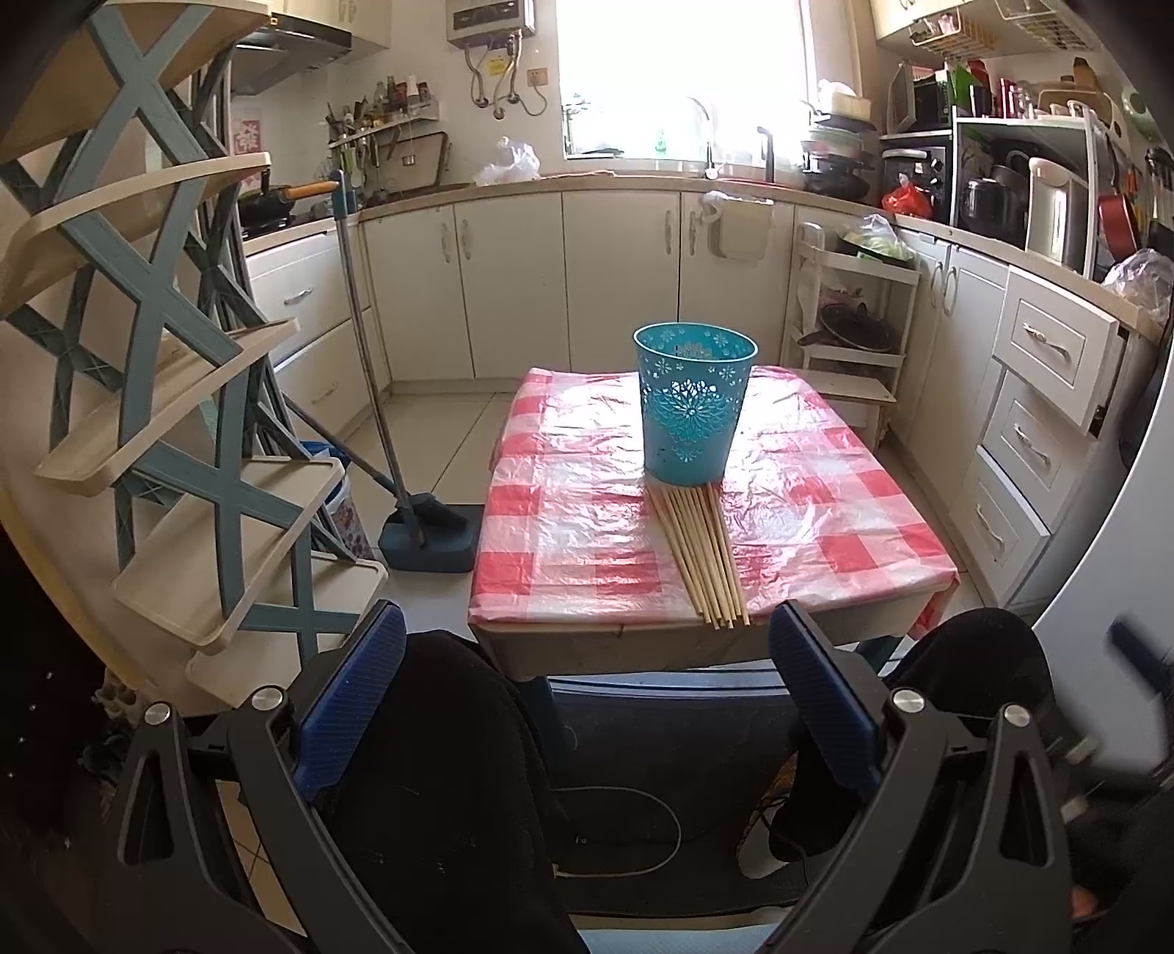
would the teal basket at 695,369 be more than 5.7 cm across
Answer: Yes.
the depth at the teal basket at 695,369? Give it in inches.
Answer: Around 17.3 in.
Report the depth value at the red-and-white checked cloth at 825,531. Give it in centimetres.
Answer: Around 45.0 cm.
